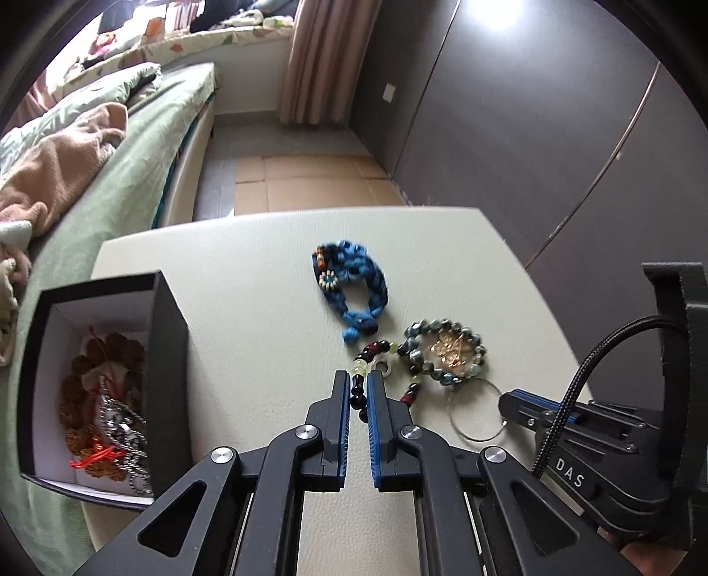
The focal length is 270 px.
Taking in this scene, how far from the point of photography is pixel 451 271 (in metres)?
0.243

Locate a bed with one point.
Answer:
(132,146)

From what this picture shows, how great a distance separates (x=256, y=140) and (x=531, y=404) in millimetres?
1533

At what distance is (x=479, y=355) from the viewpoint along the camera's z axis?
192 mm

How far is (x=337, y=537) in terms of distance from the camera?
113 millimetres

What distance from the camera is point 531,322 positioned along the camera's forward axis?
231 millimetres

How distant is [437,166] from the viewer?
33.18 inches

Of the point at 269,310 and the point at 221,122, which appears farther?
the point at 221,122

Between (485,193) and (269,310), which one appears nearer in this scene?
(269,310)

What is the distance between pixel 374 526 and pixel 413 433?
9.7 cm

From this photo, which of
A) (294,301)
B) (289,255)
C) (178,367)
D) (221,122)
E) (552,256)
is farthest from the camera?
(221,122)

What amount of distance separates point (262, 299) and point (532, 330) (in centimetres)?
24.4

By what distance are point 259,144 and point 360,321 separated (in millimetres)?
1368

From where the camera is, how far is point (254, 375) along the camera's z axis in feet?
0.512

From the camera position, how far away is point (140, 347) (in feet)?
0.420

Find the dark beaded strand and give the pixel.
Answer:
[358, 398]

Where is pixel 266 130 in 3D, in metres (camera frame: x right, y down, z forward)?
(-0.509, -1.009, 1.248)

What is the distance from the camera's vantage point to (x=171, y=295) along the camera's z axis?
12.7cm

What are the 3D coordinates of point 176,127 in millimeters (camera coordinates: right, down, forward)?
(-422, -424, 429)
